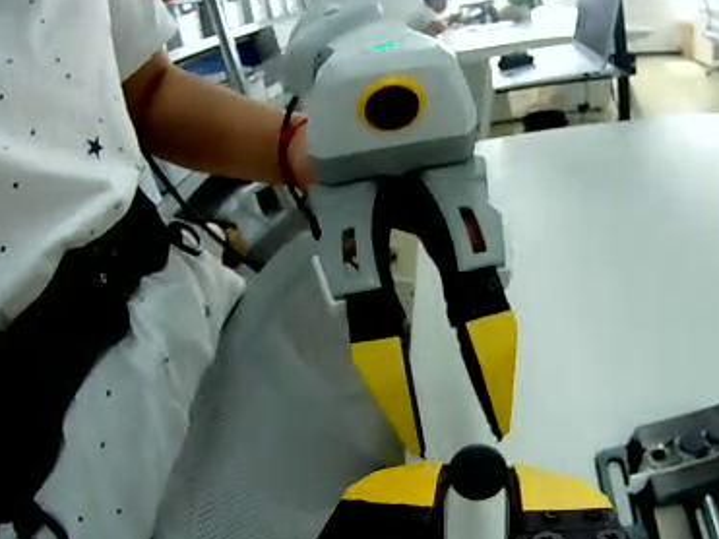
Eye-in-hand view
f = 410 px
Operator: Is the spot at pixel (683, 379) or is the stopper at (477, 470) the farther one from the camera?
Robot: the spot at pixel (683, 379)
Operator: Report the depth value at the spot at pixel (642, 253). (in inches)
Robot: 16.0 inches
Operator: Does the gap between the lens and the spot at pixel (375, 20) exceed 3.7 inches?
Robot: yes
